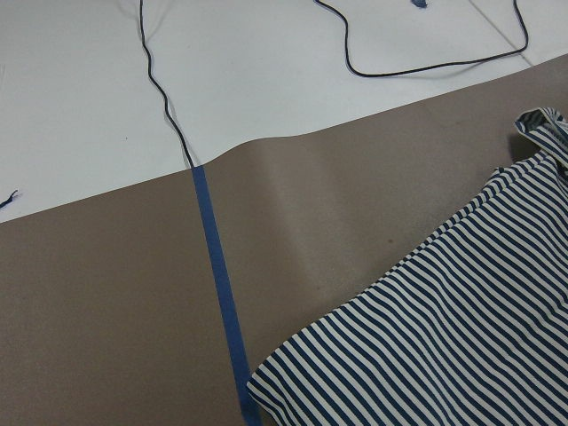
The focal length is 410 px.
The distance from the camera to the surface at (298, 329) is 26.3cm.
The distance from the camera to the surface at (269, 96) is 53.0cm.
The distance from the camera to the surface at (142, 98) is 55.3cm.
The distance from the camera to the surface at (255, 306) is 27.4cm.
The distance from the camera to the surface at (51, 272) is 30.5cm.
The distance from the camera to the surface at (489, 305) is 24.1cm.
